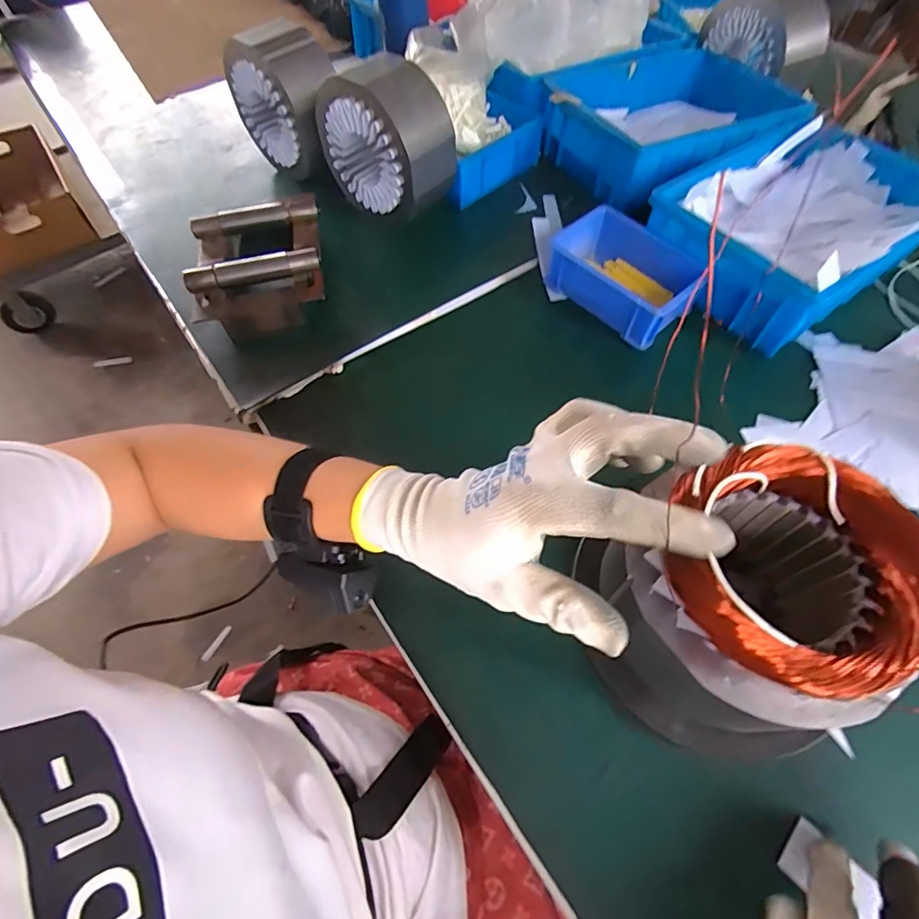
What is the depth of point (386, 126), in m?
0.512
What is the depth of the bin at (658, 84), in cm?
63.4
